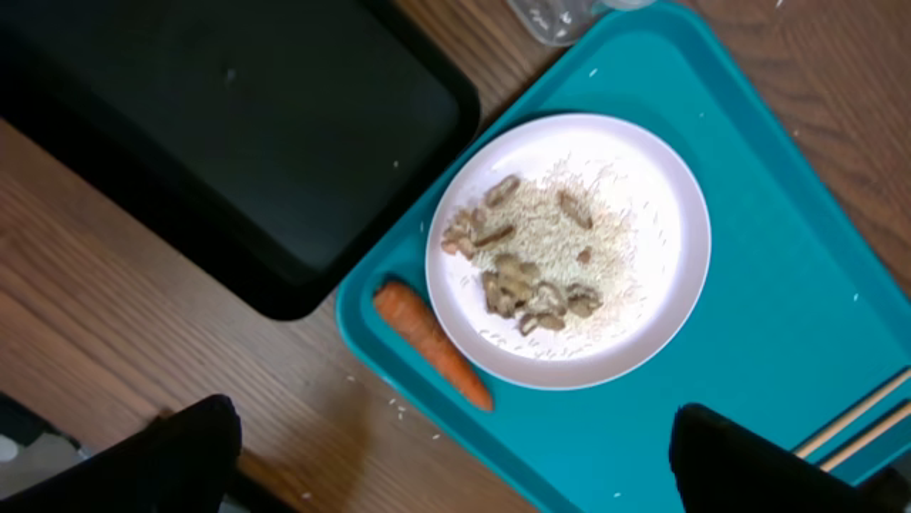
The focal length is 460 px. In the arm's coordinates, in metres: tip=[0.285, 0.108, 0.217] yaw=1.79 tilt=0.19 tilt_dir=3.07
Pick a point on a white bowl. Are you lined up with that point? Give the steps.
White bowl: at (592, 148)
Going straight down, the gripper lands at: (437, 221)
Error right in the picture ≈ 0.099 m
Error up in the picture ≈ 0.046 m
Picture right, in the arm's axes = (cos(yaw), sin(yaw)) = (cos(1.79), sin(1.79)) = (-0.217, 0.976)
Picture up, in the arm's axes = (-sin(yaw), cos(yaw)) = (-0.976, -0.217)
Move = error right × picture right + error up × picture up = 0.099 × (-0.217, 0.976) + 0.046 × (-0.976, -0.217) = (-0.066, 0.087) m
New position = tip + move = (0.285, 0.108) + (-0.066, 0.087) = (0.219, 0.195) m
Length of the move = √((-0.066)² + 0.087²) = 0.109 m
Lined up (within 0.02 m)? 0.109 ≥ 0.02, so no
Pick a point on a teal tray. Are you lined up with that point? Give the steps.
Teal tray: at (792, 342)
Going straight down, the gripper lands at: (437, 221)
Error right in the picture ≈ 0.269 m
Error up in the picture ≈ -0.095 m
Picture right, in the arm's axes = (cos(yaw), sin(yaw)) = (cos(1.79), sin(1.79)) = (-0.217, 0.976)
Picture up, in the arm's axes = (-sin(yaw), cos(yaw)) = (-0.976, -0.217)
Move = error right × picture right + error up × picture up = 0.269 × (-0.217, 0.976) + (-0.095) × (-0.976, -0.217) = (0.034, 0.283) m
New position = tip + move = (0.285, 0.108) + (0.034, 0.283) = (0.319, 0.391) m
Length of the move = √(0.034² + 0.283²) = 0.285 m
Lined up (within 0.02 m)? 0.285 ≥ 0.02, so no
